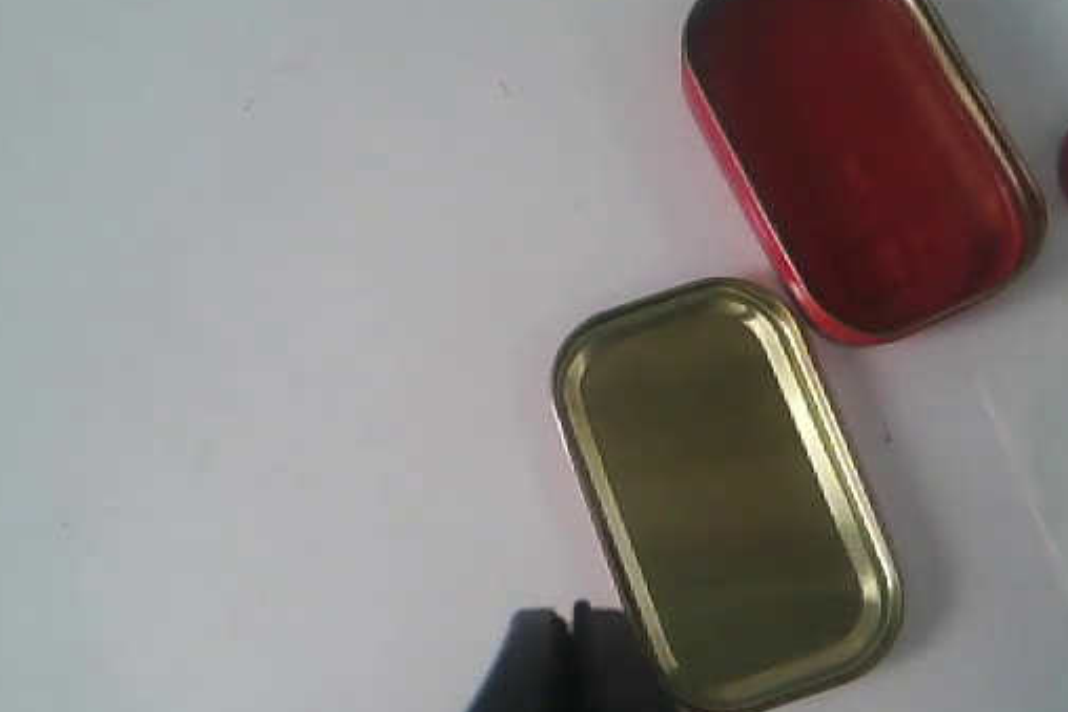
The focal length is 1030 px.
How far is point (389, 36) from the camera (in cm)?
37.6
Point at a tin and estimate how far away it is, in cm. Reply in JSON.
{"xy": [736, 528], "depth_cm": 33.5}
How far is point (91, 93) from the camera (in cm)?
37.3
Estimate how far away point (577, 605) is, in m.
0.332
